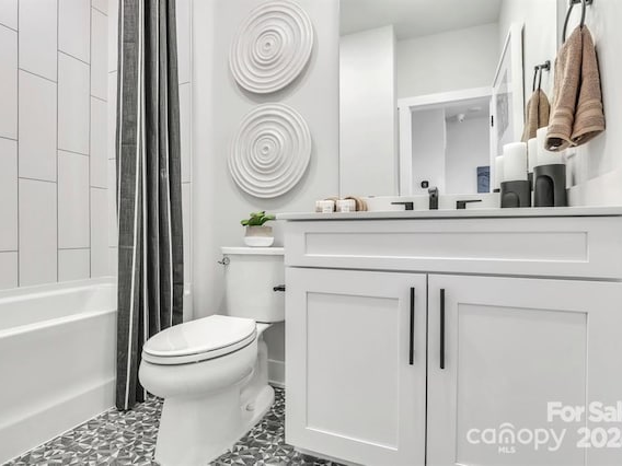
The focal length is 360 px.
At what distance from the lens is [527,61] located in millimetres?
1439

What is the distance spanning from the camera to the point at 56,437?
4.64 ft

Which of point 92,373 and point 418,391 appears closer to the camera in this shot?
point 418,391

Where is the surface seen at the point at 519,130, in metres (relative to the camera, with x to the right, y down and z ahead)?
(0.84, -0.41, 1.46)

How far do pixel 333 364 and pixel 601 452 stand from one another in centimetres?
70

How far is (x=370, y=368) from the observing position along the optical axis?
3.63 feet

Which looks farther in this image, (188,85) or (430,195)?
(188,85)

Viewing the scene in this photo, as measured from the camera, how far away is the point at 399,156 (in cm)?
163

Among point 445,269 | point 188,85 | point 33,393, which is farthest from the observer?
point 188,85

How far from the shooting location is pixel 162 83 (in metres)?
1.79

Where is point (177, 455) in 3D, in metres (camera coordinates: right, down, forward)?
(-0.46, 0.78, 1.25)

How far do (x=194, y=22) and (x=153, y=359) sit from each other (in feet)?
6.21

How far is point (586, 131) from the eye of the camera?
37.4 inches

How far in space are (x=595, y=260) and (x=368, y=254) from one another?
565 millimetres

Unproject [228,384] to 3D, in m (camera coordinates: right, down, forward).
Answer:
(-0.29, 0.54, 1.29)

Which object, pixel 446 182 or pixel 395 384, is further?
pixel 446 182

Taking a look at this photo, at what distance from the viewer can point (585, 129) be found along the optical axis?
37.5 inches

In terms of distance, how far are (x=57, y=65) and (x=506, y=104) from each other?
2.35 metres

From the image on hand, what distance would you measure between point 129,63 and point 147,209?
0.67 m

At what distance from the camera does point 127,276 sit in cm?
163

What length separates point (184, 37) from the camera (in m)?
2.11

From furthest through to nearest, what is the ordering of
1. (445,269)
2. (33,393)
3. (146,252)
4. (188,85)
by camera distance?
1. (188,85)
2. (146,252)
3. (33,393)
4. (445,269)

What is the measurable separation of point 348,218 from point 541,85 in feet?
3.11
